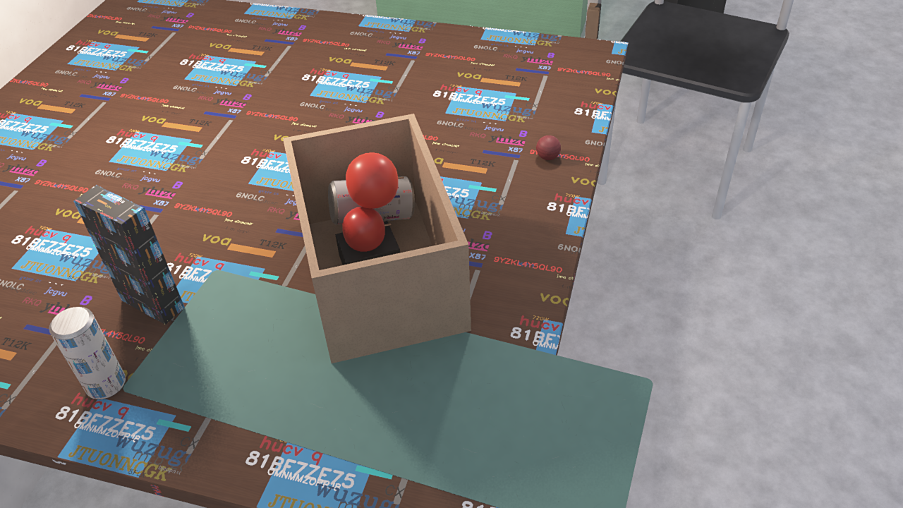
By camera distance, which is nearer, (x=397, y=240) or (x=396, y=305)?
(x=396, y=305)

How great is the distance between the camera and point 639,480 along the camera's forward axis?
6.202 feet

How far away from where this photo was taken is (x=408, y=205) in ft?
3.989

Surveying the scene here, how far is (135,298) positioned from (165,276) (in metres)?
0.072

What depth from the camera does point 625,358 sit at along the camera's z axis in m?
2.147

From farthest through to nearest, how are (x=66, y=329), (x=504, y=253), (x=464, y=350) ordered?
(x=504, y=253)
(x=464, y=350)
(x=66, y=329)

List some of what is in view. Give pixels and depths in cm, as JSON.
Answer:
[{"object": "can", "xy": [87, 352], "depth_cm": 101.2}, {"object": "box", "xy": [130, 252], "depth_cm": 107.1}]

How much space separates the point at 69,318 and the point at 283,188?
1.517 feet

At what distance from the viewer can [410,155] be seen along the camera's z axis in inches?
49.90

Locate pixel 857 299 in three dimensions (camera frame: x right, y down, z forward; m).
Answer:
(1.139, 0.128, 2.263)

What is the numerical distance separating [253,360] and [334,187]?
0.904ft

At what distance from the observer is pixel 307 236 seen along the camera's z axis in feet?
3.420

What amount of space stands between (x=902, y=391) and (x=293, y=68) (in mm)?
1681

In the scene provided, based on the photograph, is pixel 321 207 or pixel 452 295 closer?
pixel 452 295

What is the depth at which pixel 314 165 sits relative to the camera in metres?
1.231

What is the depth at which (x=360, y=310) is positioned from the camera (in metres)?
1.050

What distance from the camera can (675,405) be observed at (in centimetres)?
203.5

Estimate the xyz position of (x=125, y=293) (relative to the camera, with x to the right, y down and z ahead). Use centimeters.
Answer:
(-47.6, 5.7, 117.7)
